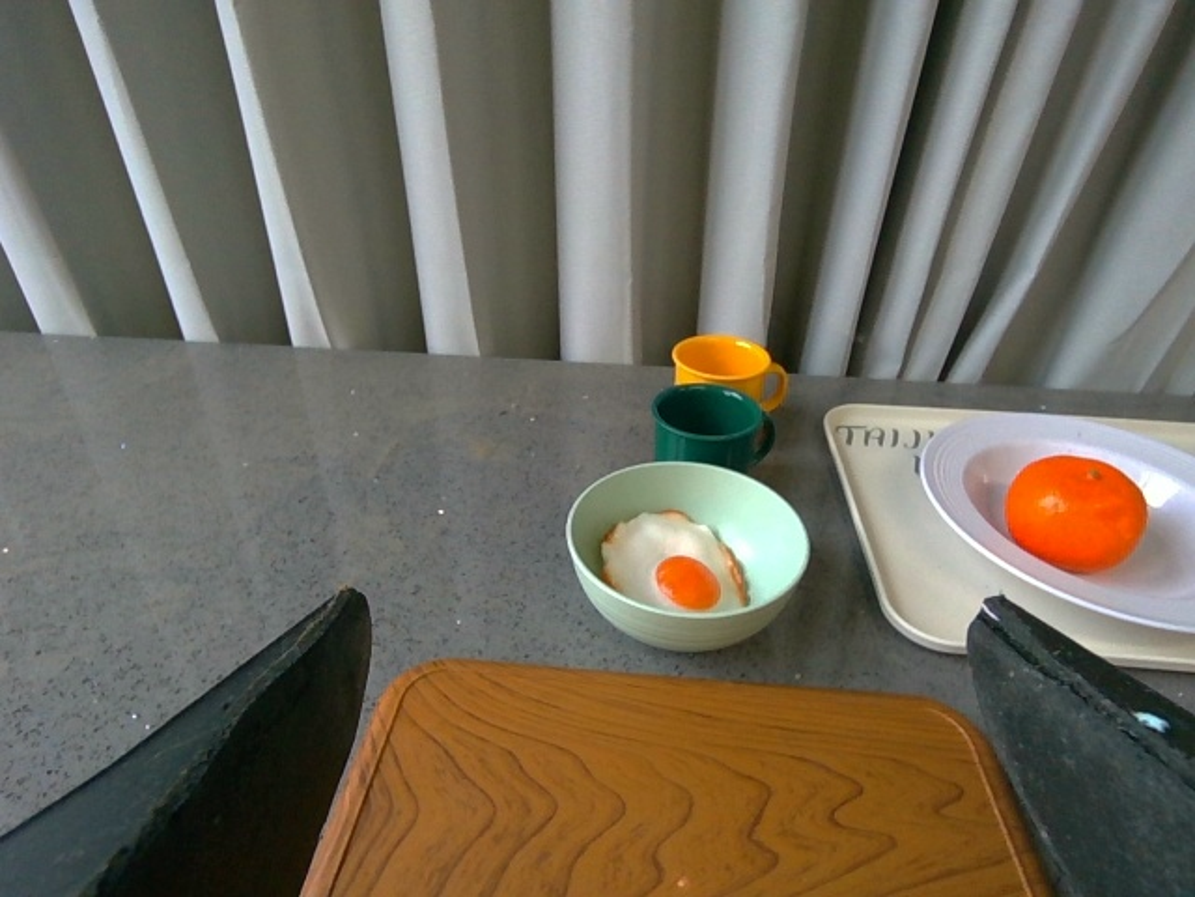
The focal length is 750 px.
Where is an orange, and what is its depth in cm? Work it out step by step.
Pixel: (1076, 512)
Endpoints: (1050, 563), (1100, 463)
Size in pixels = sqrt((1100 - 1050)**2 + (563 - 463)**2) = 112 px
Real size ~ 6.5 cm
Distance from the camera = focal length * real size / size in pixels = 750 * 6.5 / 112 = 43.5 cm
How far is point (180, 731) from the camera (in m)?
0.070
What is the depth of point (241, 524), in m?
0.489
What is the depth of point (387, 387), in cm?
65.5
